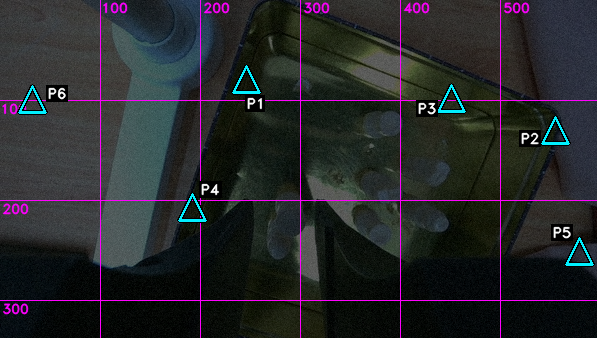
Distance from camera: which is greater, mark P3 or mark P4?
Mark P3.
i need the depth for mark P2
~15.3 cm.
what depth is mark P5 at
~21.1 cm.
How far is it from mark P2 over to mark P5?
~11.8 cm.
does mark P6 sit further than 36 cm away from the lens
Nope.
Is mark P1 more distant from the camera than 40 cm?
Nope.
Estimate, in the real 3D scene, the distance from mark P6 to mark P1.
~14.0 cm.
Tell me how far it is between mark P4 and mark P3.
~17.5 cm.
